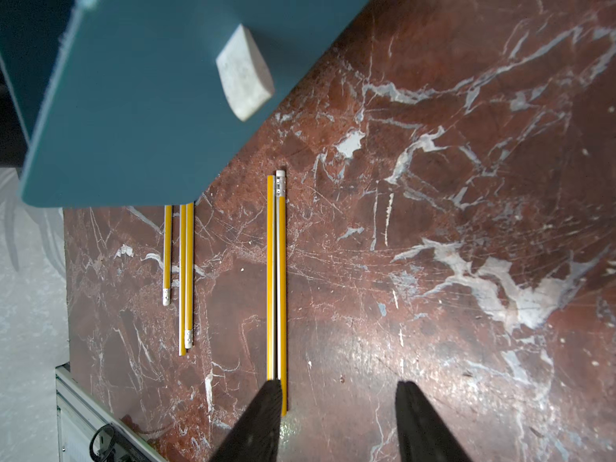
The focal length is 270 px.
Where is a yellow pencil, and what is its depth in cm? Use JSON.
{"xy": [279, 172], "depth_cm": 20.9}
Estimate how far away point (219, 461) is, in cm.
6.1
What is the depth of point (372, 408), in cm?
18.7
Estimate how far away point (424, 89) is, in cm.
15.9
